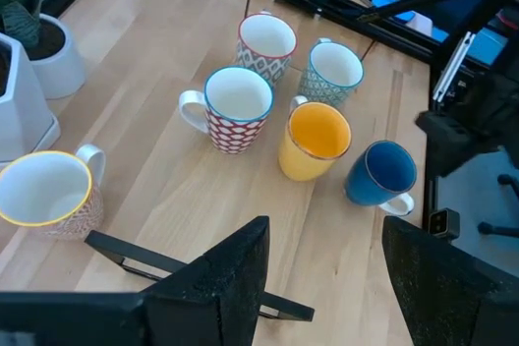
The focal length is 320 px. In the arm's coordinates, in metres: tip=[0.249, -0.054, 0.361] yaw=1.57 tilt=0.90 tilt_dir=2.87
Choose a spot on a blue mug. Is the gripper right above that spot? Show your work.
Blue mug: pixel (383, 172)
Where the gripper would land: (214, 317)
Error right in the picture ~ 0.211 m
Error up in the picture ~ 0.193 m
Picture right, in the arm's axes = (cos(yaw), sin(yaw)) = (cos(1.57), sin(1.57)) = (0.001, 1.000)
Picture up, in the arm's axes = (-sin(yaw), cos(yaw)) = (-1.000, 0.001)
Move = error right * picture right + error up * picture up = 0.211 * (0.001, 1.000) + 0.193 * (-1.000, 0.001) = (-0.193, 0.211) m
Target = tip + move = (0.249, -0.054) + (-0.193, 0.211) = (0.056, 0.157) m
Distance to move = sqrt((-0.193)**2 + 0.211**2) = 0.286 m
Lined up (within 0.02 m)? 0.286 >= 0.02, so no
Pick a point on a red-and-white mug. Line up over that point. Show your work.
Red-and-white mug: pixel (267, 39)
Where the gripper would land: (214, 317)
Error right in the picture ~ 0.018 m
Error up in the picture ~ 0.370 m
Picture right, in the arm's axes = (cos(yaw), sin(yaw)) = (cos(1.57), sin(1.57)) = (0.001, 1.000)
Picture up, in the arm's axes = (-sin(yaw), cos(yaw)) = (-1.000, 0.001)
Move = error right * picture right + error up * picture up = 0.018 * (0.001, 1.000) + 0.370 * (-1.000, 0.001) = (-0.370, 0.018) m
Target = tip + move = (0.249, -0.054) + (-0.370, 0.018) = (-0.121, -0.036) m
Distance to move = sqrt((-0.370)**2 + 0.018**2) = 0.370 m
Lined up before moving (within 0.02 m)? 0.370 >= 0.02, so no
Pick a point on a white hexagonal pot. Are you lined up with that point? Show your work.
White hexagonal pot: pixel (19, 125)
Where the gripper would land: (214, 317)
Error right in the picture ~ -0.252 m
Error up in the picture ~ 0.184 m
Picture right, in the arm's axes = (cos(yaw), sin(yaw)) = (cos(1.57), sin(1.57)) = (0.001, 1.000)
Picture up, in the arm's axes = (-sin(yaw), cos(yaw)) = (-1.000, 0.001)
Move = error right * picture right + error up * picture up = -0.252 * (0.001, 1.000) + 0.184 * (-1.000, 0.001) = (-0.184, -0.252) m
Target = tip + move = (0.249, -0.054) + (-0.184, -0.252) = (0.065, -0.306) m
Distance to move = sqrt((-0.184)**2 + (-0.252)**2) = 0.312 m
Lined up (within 0.02 m)? 0.312 >= 0.02, so no
